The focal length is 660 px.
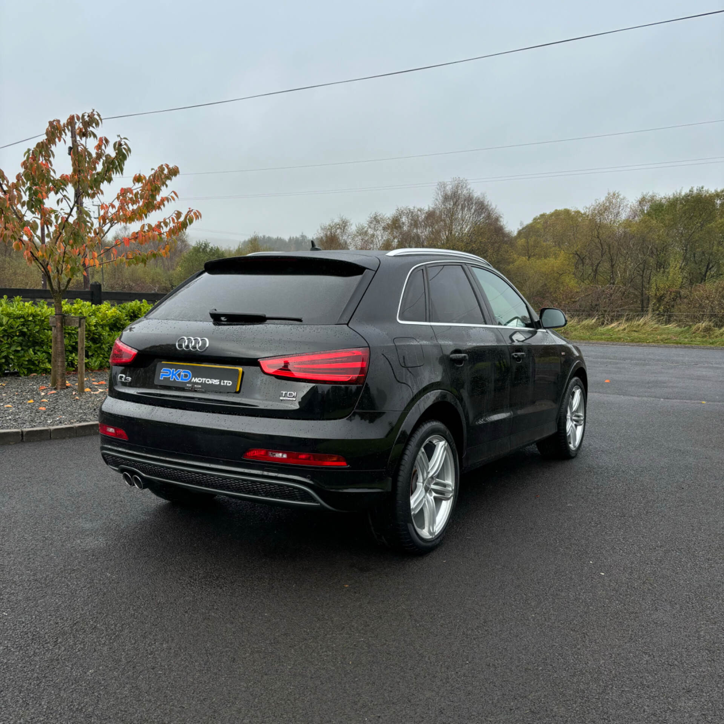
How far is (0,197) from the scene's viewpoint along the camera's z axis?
809cm

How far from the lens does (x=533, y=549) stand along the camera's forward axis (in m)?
3.88

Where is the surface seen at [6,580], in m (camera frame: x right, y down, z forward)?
(-1.79, 1.10, 3.33)

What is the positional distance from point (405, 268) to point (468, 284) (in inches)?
34.3

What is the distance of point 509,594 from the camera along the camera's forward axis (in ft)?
10.7

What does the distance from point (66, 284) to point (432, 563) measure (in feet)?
23.3

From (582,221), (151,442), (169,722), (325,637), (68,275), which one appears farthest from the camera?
(582,221)

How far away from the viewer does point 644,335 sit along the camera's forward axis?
90.0 feet

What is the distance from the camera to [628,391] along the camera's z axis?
37.0ft

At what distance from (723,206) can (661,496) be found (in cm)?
4219

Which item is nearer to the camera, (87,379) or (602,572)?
(602,572)

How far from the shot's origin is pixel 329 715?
2.30 metres

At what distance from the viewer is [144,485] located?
3701mm

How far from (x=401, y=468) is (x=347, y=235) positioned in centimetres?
5470

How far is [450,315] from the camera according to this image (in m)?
4.18

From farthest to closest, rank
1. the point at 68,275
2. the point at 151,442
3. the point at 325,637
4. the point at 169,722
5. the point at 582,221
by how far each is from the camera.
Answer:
1. the point at 582,221
2. the point at 68,275
3. the point at 151,442
4. the point at 325,637
5. the point at 169,722

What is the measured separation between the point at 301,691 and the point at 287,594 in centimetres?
82

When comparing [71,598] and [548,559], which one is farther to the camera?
[548,559]

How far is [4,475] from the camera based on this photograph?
529 cm

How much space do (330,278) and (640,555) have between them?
7.79ft

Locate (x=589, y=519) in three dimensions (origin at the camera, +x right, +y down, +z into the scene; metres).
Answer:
(1.52, 1.06, 4.44)

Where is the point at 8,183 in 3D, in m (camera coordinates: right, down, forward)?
(-4.41, -2.22, 8.24)
